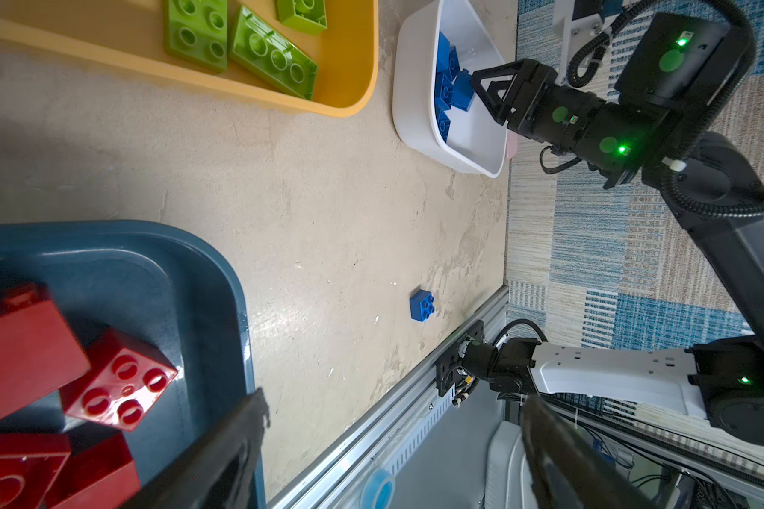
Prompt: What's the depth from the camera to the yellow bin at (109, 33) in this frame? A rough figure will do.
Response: about 150 millimeters

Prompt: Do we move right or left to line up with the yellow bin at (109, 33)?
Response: left

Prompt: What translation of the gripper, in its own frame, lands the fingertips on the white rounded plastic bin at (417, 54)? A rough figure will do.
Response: right by 21 millimeters, up by 125 millimeters and forward by 303 millimeters

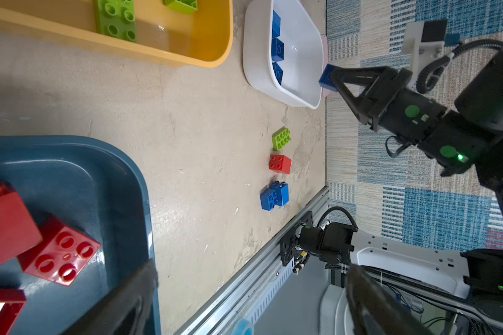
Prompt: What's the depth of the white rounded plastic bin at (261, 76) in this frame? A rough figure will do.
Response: about 337 millimeters

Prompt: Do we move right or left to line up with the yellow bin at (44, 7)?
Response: left

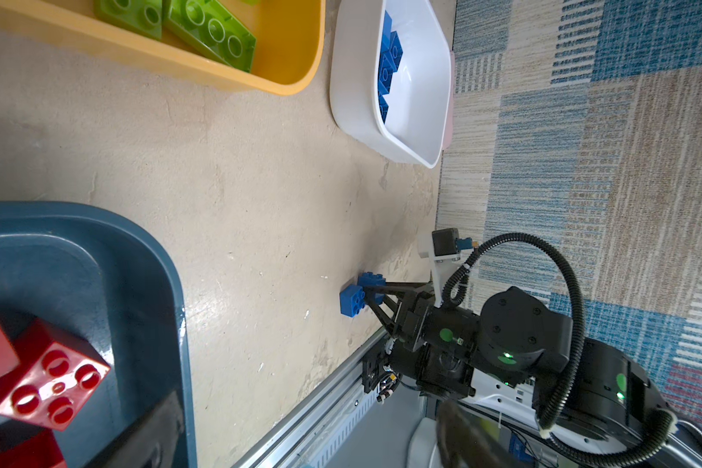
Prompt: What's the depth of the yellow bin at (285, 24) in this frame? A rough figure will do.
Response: about 216 millimeters

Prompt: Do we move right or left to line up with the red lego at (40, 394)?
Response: left

